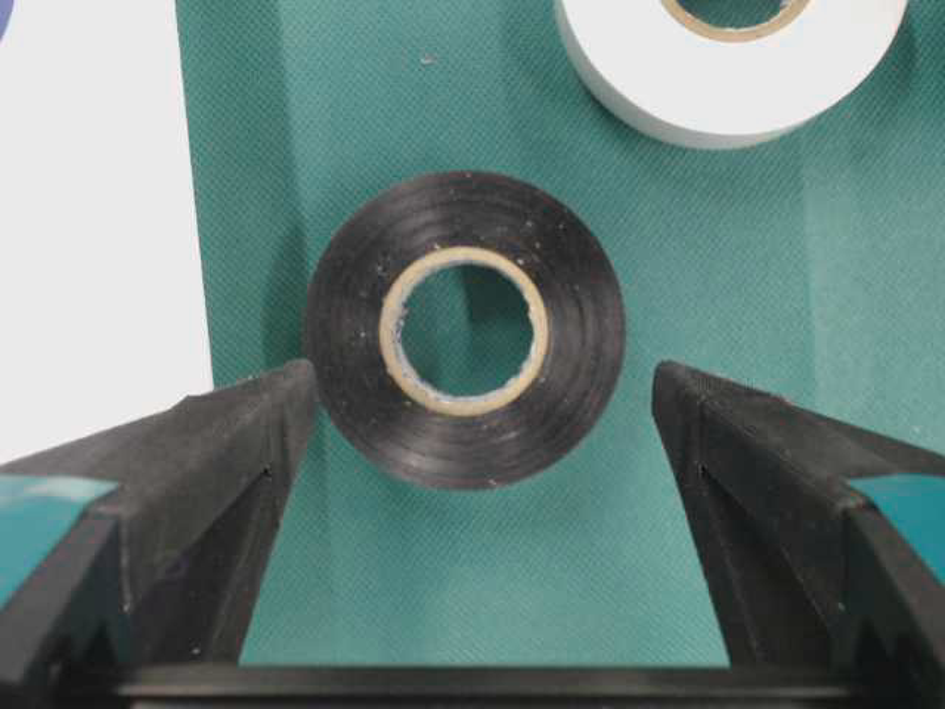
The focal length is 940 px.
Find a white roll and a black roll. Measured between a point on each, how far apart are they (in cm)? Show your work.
White roll: pixel (697, 84), depth ≈ 20.1 cm
Black roll: pixel (480, 213), depth ≈ 20.3 cm
Difference in the image plane ≈ 5.4 cm
Depth difference = 20.3 - 20.1 = 0.2 cm
Distance = √(difference in the image plane² + depth difference²) = √(5.4² + 0.2²) = 5.4 cm
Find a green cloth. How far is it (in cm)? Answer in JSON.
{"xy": [778, 265], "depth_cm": 21.9}
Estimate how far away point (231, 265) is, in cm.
22.3
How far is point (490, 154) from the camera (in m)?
0.221
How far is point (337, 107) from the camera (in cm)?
22.2
